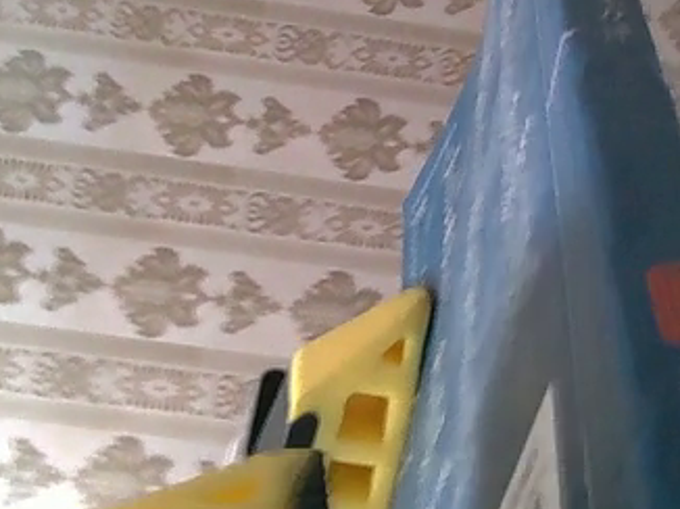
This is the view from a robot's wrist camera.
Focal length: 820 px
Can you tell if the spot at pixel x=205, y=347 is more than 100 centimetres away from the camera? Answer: No
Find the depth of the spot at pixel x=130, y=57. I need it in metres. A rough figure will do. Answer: Estimated at 0.67 metres.
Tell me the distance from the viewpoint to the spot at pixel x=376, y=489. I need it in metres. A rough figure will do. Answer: It's roughly 0.17 metres from the lens.
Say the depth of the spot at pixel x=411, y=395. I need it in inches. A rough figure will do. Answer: Roughly 7 inches.
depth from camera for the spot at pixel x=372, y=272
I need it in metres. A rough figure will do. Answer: About 0.65 metres from the camera.
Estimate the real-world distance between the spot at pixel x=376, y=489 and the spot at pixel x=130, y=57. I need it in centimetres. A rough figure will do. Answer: They're about 57 centimetres apart.
